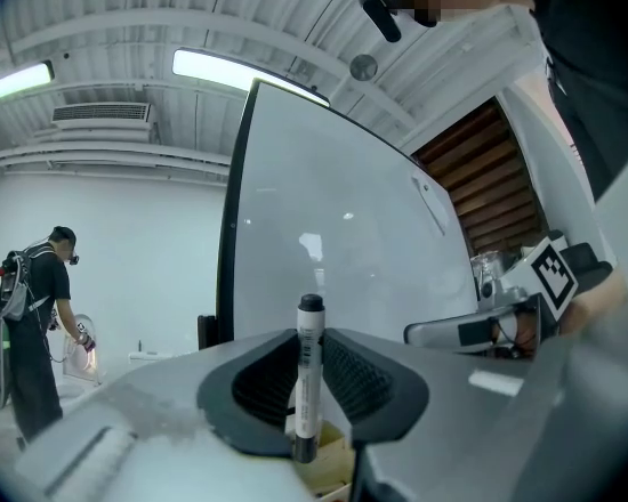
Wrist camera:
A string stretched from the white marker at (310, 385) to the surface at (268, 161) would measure 0.309m.
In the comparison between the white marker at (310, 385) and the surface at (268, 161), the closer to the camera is the white marker at (310, 385).
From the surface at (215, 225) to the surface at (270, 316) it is 1.945m.
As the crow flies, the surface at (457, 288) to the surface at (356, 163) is 0.613m.
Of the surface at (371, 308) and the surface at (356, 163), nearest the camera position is the surface at (371, 308).
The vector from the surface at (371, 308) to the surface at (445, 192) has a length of 1.040m.
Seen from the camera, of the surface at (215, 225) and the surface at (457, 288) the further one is the surface at (215, 225).
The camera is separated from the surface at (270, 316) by 0.210m.
